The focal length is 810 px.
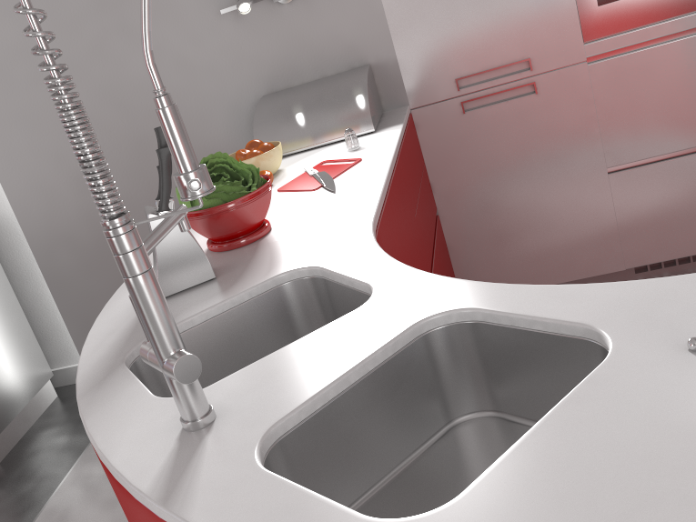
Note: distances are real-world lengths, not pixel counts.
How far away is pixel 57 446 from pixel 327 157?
1.69 m

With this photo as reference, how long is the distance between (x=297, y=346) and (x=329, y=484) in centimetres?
23

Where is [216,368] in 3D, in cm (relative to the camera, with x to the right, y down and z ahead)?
(-26, 21, 155)

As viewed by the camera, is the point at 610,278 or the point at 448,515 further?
the point at 610,278

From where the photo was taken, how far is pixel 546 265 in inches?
119

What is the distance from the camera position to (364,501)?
1142 mm

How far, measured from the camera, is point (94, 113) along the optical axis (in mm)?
3018

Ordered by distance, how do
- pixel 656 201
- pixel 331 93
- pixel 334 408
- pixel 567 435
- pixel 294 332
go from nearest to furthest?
pixel 567 435 → pixel 334 408 → pixel 294 332 → pixel 331 93 → pixel 656 201

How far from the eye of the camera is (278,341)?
1.61 meters

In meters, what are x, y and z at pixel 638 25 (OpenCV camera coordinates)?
(0.93, -0.76, 2.67)

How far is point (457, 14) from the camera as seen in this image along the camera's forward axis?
272cm

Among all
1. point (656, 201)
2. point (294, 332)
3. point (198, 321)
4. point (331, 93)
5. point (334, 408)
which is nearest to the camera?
point (334, 408)

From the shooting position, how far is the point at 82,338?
3.41m

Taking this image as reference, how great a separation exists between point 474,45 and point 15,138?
1768mm

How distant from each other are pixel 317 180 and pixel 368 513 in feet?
3.97

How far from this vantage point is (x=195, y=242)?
64.8 inches

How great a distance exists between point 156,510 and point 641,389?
573 millimetres

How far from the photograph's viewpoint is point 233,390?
46.1 inches

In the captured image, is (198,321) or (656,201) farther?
(656,201)

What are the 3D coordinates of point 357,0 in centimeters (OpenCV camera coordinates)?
(3, -88, 275)

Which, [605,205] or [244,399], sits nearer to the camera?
[244,399]

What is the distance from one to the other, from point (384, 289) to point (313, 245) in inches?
14.5

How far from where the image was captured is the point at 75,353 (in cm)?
370
